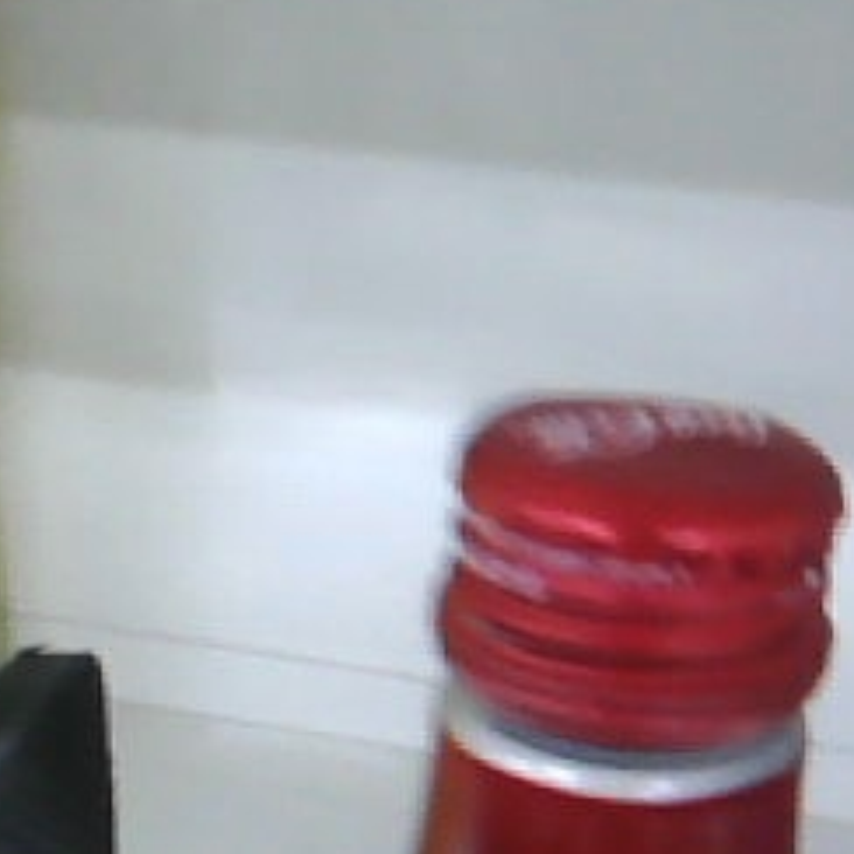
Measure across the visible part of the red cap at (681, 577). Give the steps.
Actual span ≈ 2.4 cm
Endpoints: (461, 555), (823, 592)
Span in the image = √((823 − 461)² + (592 − 555)²) = 364 px
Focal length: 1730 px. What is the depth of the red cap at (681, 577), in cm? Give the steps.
Distance from the camera = focal length × actual span / span in the image = 1730 × 2.4 / 364 = 11.4 cm
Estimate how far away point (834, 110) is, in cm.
37.7
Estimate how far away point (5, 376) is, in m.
0.43
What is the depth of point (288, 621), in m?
0.44
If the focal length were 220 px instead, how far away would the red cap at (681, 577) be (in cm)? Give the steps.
Distance from the camera = focal length × actual span / span in the image = 220 × 2.4 / 364 = 1.5 cm
